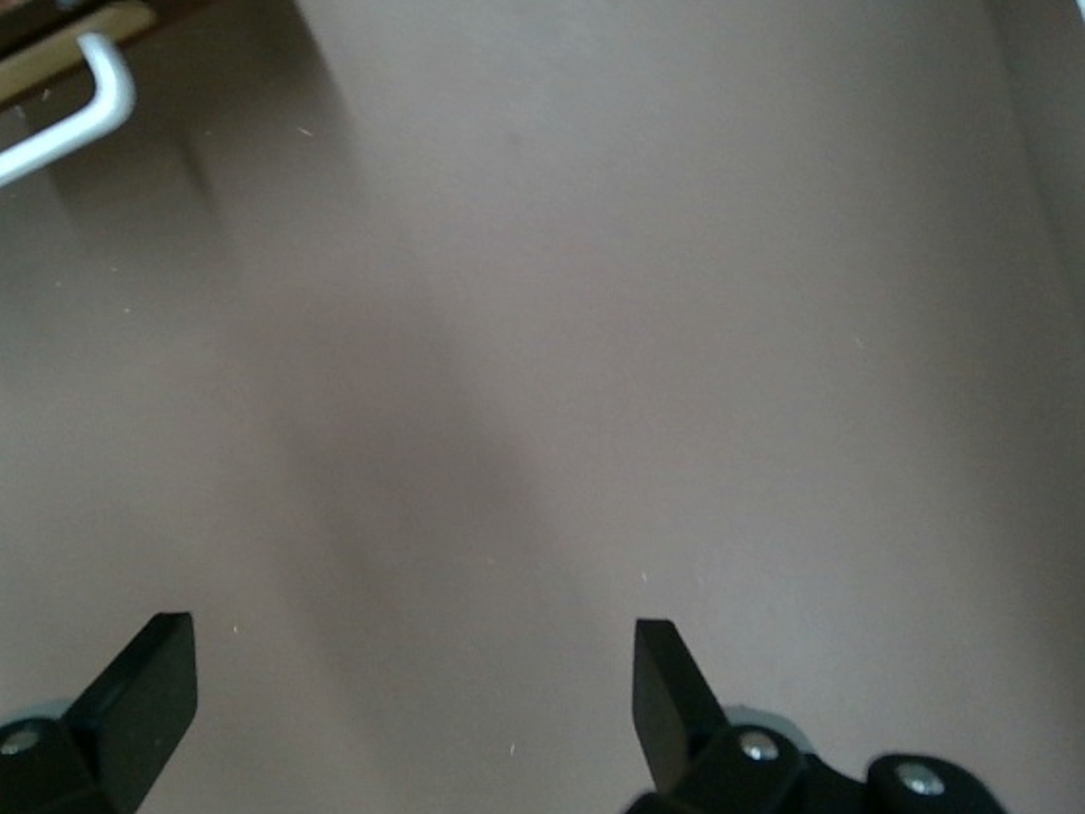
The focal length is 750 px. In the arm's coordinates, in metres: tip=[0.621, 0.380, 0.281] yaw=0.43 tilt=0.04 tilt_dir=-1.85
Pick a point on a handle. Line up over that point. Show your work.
Handle: pixel (111, 105)
Where the gripper would land: (460, 394)
Offset right in the picture ~ -0.128 m
Offset up in the picture ~ 0.141 m
Picture right, in the arm's axes = (cos(yaw), sin(yaw)) = (cos(0.43), sin(0.43)) = (0.909, 0.417)
Picture up, in the arm's axes = (-sin(yaw), cos(yaw)) = (-0.417, 0.909)
Move = offset right * picture right + offset up * picture up = -0.128 * (0.909, 0.417) + 0.141 * (-0.417, 0.909) = (-0.175, 0.075) m
New position = tip + move = (0.621, 0.380) + (-0.175, 0.075) = (0.446, 0.455) m
Distance to move = sqrt((-0.175)**2 + 0.075**2) = 0.190 m
Already lined up (within 0.02 m)? 0.190 >= 0.02, so no
